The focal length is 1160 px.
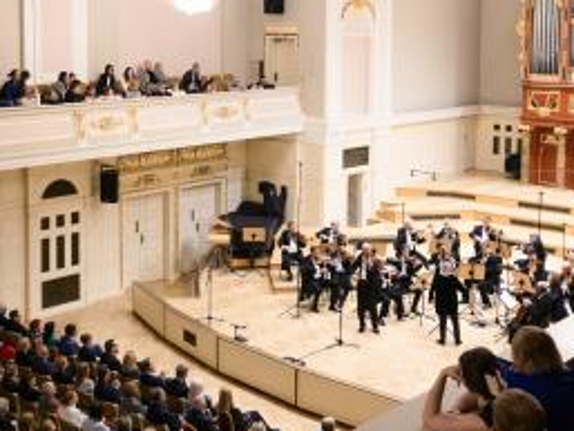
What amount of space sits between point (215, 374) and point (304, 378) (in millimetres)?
2159

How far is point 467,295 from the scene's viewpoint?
18421 millimetres

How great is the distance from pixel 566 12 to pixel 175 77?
27.2 feet

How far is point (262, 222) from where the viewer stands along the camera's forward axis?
21937 millimetres

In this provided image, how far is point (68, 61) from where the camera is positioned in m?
19.6

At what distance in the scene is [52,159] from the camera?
17.9 meters

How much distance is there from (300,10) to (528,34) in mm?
5290

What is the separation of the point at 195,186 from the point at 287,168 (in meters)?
2.07

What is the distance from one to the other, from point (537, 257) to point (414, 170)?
8.94 m

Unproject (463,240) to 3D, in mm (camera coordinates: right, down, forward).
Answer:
(3405, 490, 22781)

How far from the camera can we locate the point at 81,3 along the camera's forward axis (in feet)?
64.5

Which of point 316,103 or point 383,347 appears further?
point 316,103

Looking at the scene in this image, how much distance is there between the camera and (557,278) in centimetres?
1555

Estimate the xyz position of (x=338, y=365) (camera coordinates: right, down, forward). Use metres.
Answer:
(0.71, 2.09, 16.13)

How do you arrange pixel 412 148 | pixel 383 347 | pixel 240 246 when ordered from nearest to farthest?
1. pixel 383 347
2. pixel 240 246
3. pixel 412 148

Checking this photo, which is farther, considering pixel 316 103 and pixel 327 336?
pixel 316 103

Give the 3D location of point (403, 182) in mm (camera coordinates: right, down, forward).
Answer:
(2536, -721, 25840)

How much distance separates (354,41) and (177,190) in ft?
16.1

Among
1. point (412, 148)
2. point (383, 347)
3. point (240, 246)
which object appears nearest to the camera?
point (383, 347)

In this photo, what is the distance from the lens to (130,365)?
14.3 m

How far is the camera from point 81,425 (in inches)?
484

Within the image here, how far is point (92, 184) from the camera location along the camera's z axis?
20.4 m
